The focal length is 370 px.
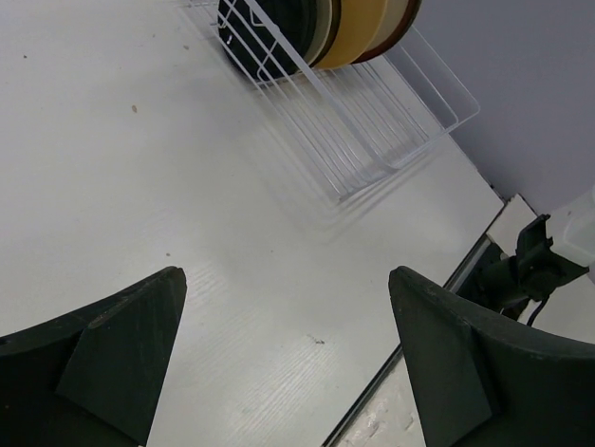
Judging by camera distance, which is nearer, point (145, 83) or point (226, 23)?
point (145, 83)

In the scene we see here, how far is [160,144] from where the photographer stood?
1.367 ft

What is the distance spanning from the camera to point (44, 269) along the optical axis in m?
0.31

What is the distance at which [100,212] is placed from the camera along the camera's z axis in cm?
35.2

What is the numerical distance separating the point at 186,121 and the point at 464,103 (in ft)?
1.89

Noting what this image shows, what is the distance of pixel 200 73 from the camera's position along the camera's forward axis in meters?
0.49

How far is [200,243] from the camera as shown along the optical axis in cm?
38.6

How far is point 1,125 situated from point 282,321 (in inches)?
12.81

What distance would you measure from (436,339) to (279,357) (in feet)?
0.98

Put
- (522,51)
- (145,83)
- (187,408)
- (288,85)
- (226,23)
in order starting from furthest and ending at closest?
(522,51)
(288,85)
(226,23)
(145,83)
(187,408)

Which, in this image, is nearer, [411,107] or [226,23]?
[226,23]

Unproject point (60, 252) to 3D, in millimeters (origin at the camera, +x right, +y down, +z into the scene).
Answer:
(-205, 25, 320)

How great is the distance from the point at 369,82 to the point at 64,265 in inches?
22.80

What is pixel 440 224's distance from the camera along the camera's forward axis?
1.960 feet

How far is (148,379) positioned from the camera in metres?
0.11

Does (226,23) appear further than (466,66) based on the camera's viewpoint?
No

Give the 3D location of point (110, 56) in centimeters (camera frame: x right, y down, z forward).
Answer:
(-22.0, -19.6, 43.7)

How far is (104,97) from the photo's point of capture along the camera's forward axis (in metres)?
0.41

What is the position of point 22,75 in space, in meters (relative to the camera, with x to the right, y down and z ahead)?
(-0.277, -0.149, 0.375)

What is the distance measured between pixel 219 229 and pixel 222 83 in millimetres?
221

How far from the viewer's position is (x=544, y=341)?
2.72 inches

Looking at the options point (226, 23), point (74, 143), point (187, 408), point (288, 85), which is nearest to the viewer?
point (187, 408)

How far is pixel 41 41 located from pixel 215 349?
378mm
